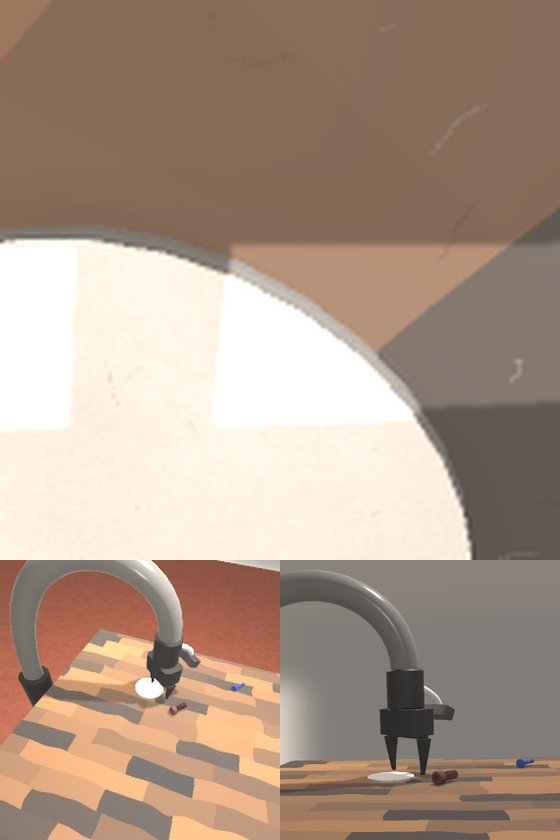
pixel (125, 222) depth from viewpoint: 4.7 inches
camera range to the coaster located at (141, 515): 5.1 inches
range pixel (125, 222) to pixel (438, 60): 1.4 inches
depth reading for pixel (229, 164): 4.5 inches
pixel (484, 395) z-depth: 4.9 inches
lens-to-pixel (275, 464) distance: 4.9 inches
